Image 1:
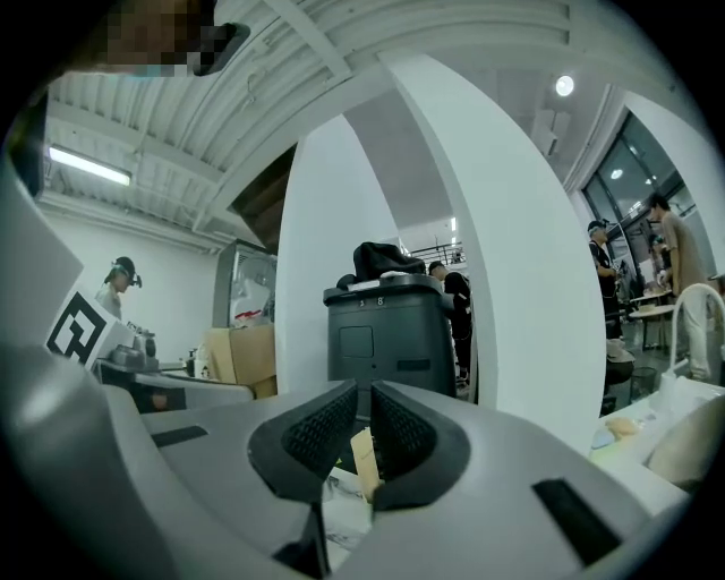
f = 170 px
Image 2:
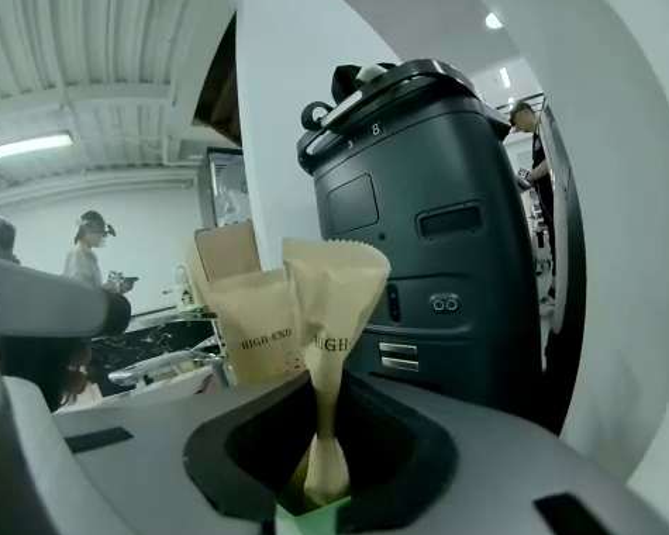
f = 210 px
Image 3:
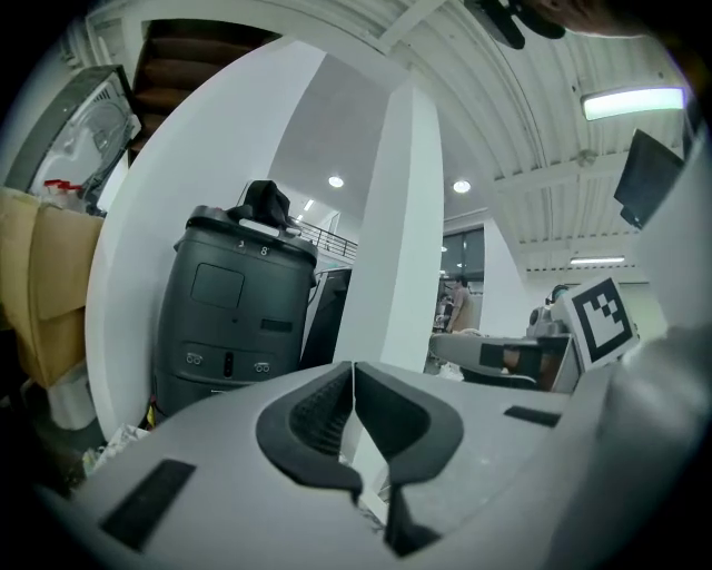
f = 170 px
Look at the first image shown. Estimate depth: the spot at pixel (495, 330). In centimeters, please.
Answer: Roughly 21 cm from the viewpoint.
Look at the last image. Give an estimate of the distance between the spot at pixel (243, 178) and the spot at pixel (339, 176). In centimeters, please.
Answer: About 437 cm.
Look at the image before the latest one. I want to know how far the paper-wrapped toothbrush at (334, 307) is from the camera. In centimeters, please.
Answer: About 9 cm.
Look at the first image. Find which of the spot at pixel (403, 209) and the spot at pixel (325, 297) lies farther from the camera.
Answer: The spot at pixel (403, 209).
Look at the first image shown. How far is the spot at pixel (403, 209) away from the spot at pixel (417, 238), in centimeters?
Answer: It comes to 132 cm.
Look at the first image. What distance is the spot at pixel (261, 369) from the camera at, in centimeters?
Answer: I'd estimate 70 cm.
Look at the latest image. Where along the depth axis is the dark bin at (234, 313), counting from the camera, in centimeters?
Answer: 46 cm.
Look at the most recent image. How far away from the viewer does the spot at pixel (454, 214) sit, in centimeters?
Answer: That's 542 cm.
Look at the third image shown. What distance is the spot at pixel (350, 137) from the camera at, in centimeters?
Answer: Its depth is about 346 cm.
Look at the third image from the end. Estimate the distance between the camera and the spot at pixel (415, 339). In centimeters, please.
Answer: 57 cm, roughly.
